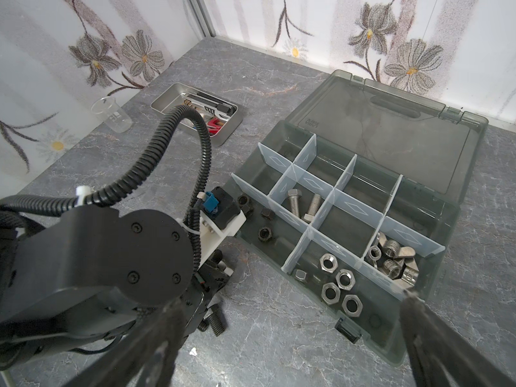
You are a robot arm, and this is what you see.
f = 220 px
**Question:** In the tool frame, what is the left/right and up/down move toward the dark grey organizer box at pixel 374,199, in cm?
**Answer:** Right by 13.5 centimetres / down by 8.2 centimetres.

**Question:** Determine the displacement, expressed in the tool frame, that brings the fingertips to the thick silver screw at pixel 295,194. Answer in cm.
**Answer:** Right by 0.9 centimetres / down by 7.3 centimetres / forward by 24.0 centimetres.

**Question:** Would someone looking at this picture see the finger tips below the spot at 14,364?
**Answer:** No.

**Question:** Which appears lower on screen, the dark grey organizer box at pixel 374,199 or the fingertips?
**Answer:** The fingertips.

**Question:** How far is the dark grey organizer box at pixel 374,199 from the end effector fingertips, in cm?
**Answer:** Roughly 28.8 centimetres.

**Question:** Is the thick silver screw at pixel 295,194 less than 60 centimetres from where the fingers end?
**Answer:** Yes.

